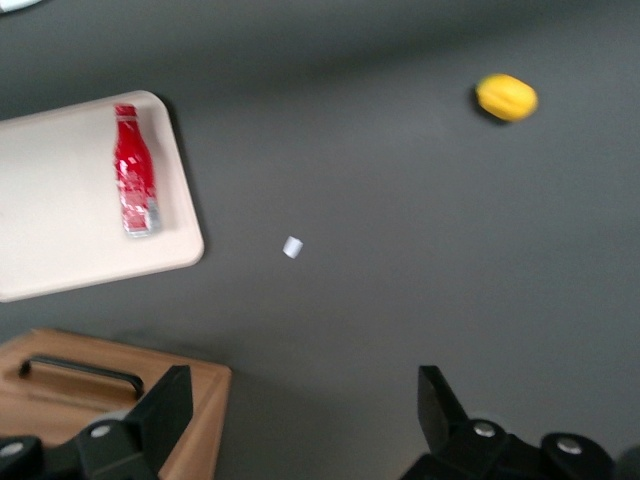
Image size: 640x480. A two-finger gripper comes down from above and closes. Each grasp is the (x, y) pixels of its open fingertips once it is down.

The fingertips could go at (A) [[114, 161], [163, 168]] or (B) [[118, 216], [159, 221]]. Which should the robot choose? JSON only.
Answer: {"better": "A", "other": "off_balance"}

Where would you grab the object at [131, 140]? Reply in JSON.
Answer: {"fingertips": [[110, 170], [167, 176]]}

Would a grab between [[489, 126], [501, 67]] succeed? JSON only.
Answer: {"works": true}

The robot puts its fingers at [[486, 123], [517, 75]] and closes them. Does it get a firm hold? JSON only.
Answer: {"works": true}

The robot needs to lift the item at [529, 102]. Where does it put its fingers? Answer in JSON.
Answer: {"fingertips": [[487, 121], [516, 75]]}

